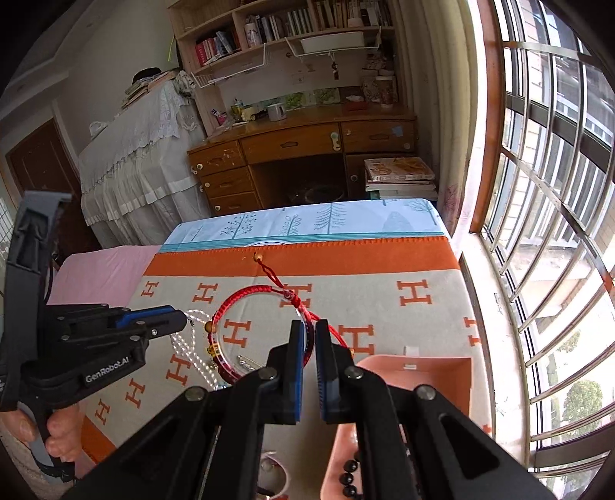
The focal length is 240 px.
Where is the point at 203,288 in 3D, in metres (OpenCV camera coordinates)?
(-0.192, 0.043, 0.402)

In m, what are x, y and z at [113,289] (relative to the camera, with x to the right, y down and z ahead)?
(-0.757, 0.094, 0.681)

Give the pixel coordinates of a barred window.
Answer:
(545,215)

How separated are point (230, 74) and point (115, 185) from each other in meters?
1.103

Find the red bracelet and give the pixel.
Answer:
(238, 303)

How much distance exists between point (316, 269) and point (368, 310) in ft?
0.369

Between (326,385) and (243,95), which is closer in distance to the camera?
(326,385)

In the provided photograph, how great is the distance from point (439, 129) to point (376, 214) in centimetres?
55.7

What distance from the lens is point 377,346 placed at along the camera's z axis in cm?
27.0

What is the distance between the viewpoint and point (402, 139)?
2.860 feet

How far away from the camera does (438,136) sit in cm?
67.8

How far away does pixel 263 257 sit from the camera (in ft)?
1.395

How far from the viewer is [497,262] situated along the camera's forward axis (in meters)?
0.674

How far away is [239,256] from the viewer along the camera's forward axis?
1.451 ft

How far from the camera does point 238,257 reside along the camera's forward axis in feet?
1.446

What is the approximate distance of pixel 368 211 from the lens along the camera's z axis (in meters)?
0.463

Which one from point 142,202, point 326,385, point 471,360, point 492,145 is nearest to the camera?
point 326,385

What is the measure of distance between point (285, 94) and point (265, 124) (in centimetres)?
41.3

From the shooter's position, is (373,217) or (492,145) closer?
(373,217)
